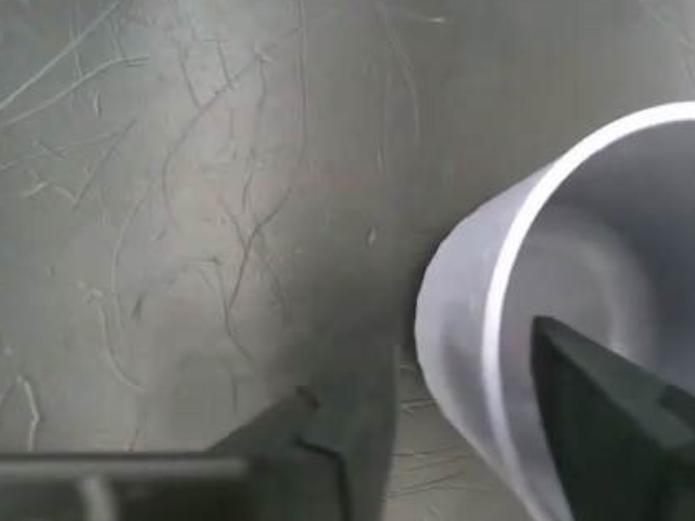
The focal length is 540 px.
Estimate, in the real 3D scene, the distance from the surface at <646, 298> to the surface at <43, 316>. Approximately 18 cm.
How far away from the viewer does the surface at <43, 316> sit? Approximately 16 cm.
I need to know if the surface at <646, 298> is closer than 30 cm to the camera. Yes.
